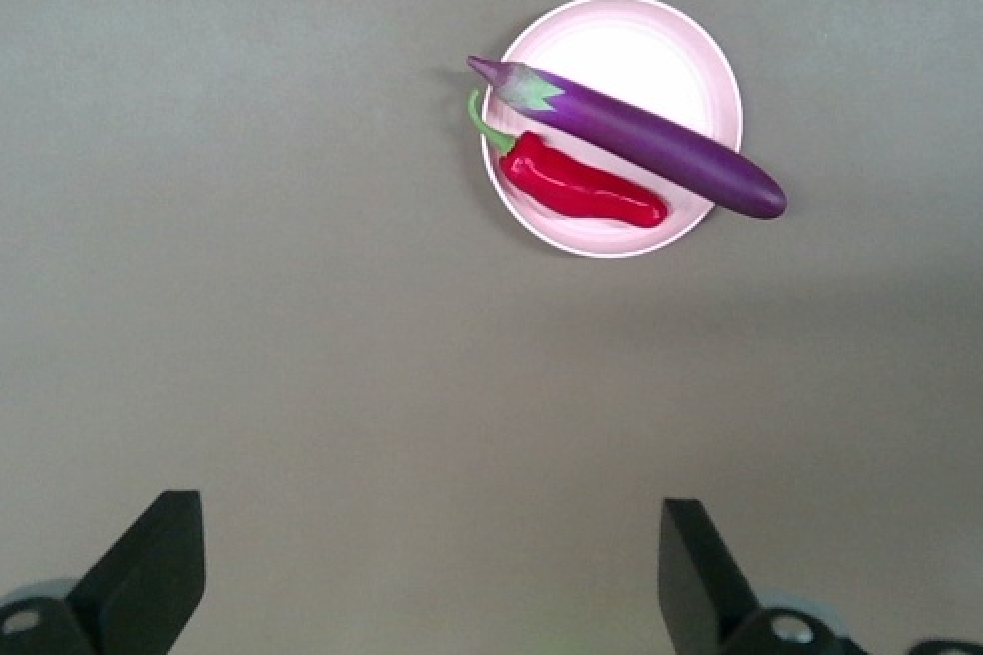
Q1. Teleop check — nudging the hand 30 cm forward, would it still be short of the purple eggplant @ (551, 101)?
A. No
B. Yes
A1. B. Yes

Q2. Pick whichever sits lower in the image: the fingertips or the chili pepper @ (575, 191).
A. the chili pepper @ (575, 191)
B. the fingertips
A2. B. the fingertips

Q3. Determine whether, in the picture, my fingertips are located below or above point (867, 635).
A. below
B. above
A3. B. above

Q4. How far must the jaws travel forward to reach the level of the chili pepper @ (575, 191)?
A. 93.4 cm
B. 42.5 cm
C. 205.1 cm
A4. B. 42.5 cm

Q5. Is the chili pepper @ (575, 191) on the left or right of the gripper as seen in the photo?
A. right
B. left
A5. A. right

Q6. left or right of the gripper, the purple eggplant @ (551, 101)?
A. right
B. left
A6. A. right

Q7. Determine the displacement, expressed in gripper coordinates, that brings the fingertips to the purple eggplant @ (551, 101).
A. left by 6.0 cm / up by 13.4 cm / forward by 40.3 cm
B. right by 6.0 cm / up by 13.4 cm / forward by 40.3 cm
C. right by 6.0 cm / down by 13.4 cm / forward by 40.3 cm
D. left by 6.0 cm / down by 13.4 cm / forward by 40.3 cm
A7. B. right by 6.0 cm / up by 13.4 cm / forward by 40.3 cm

